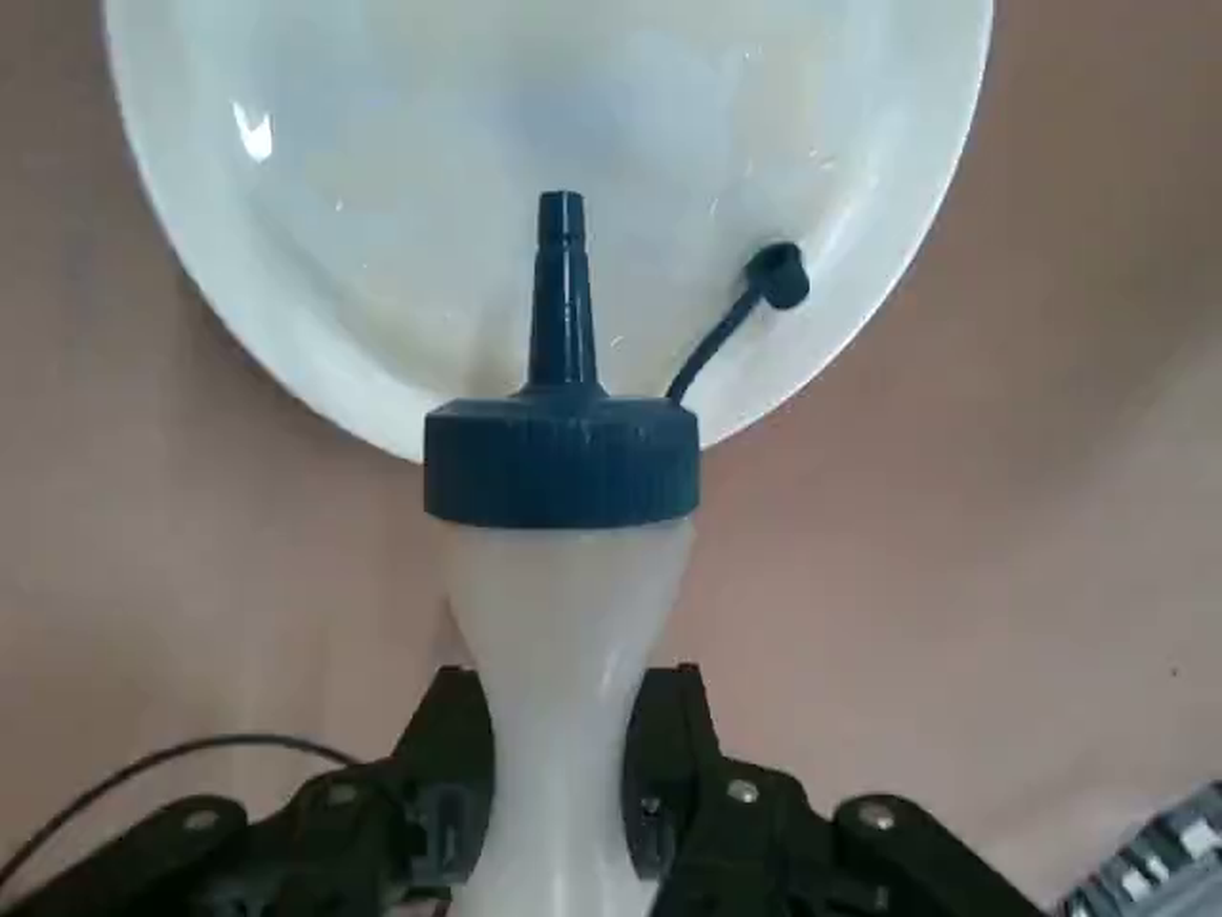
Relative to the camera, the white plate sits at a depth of 162 mm.
